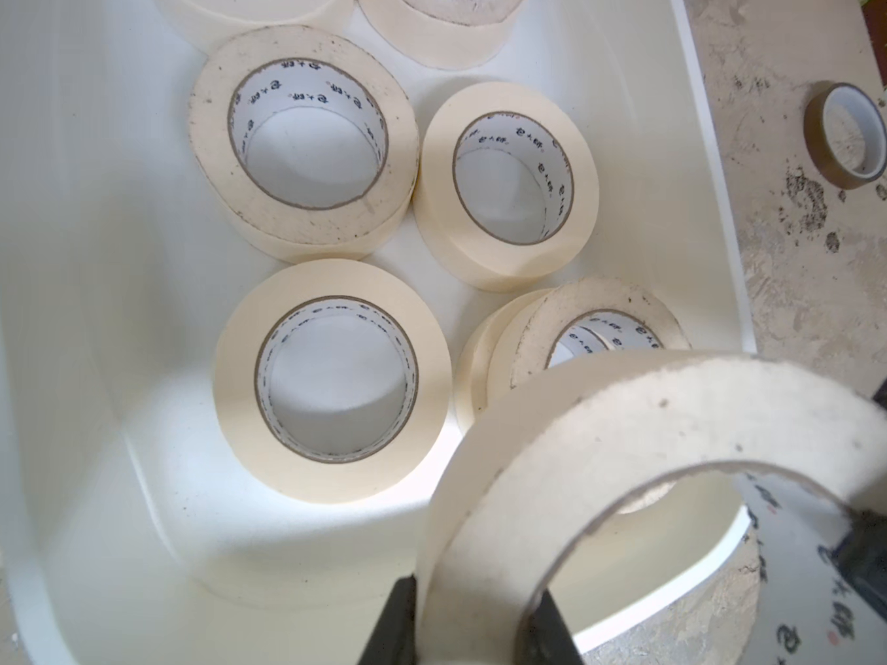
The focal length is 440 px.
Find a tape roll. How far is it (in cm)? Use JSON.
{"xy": [284, 67], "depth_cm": 23.8}
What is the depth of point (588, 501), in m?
0.08
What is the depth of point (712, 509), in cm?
23.4
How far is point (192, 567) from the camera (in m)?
0.21
